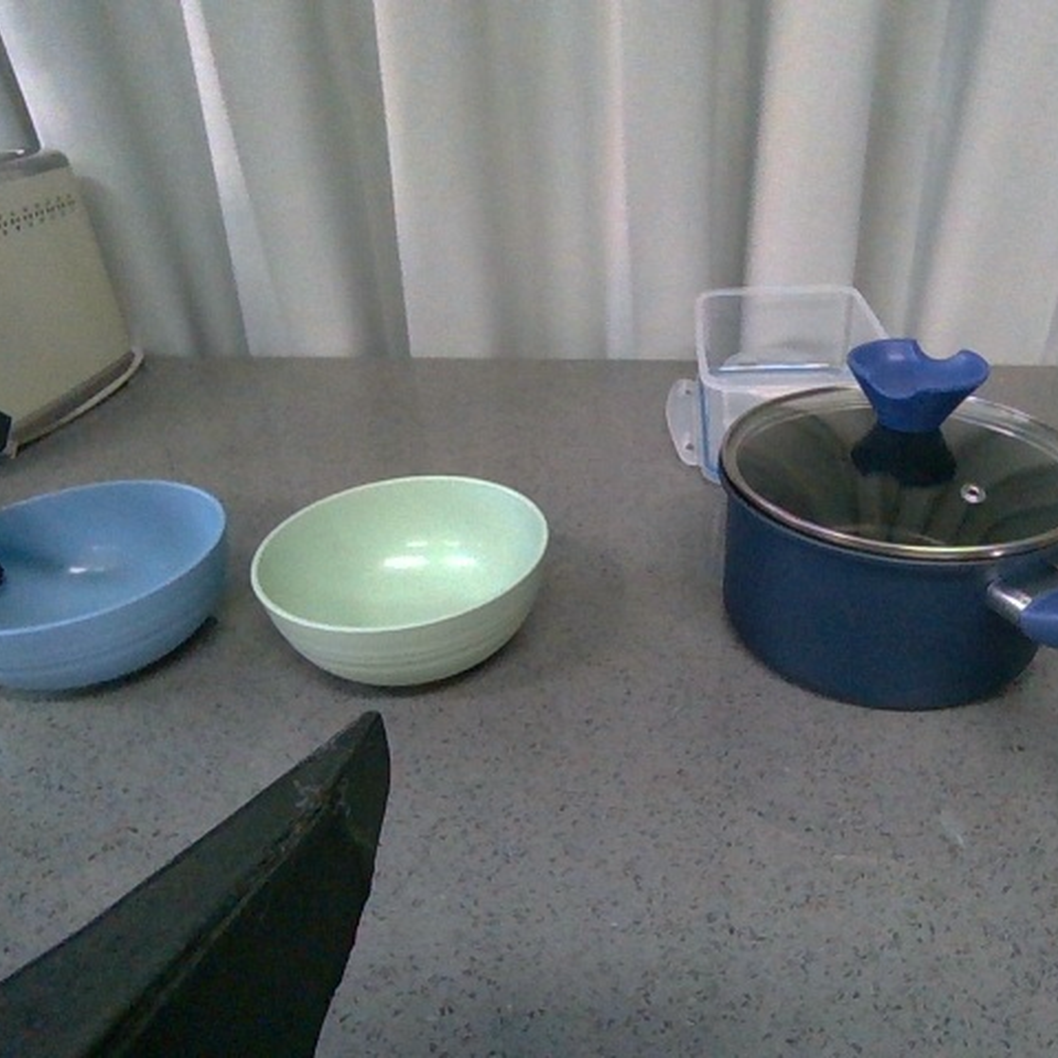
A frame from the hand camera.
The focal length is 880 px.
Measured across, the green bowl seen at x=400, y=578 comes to 12.6 cm.
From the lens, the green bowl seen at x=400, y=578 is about 46.1 cm away.
